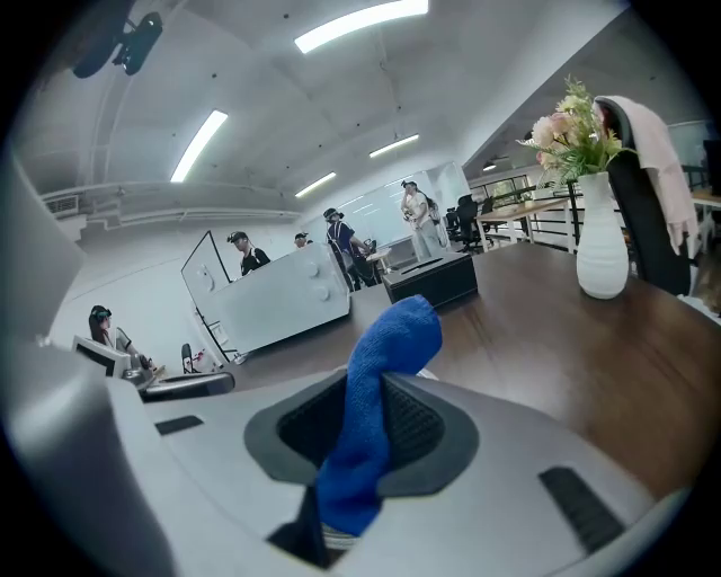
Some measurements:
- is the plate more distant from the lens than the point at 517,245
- not in this picture
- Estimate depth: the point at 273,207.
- approx. 4.35 m
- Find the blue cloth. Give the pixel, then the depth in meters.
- 379,401, 0.09 m
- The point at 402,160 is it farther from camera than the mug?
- not in the image
